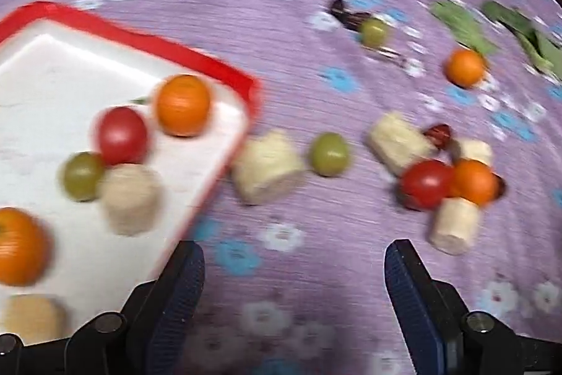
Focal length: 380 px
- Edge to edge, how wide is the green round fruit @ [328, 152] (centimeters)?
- 2.4 cm
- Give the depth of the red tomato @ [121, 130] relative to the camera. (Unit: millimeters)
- 175 mm
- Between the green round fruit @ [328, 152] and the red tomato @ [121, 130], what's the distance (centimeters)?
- 11.1 cm
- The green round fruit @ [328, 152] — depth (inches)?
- 8.4 in
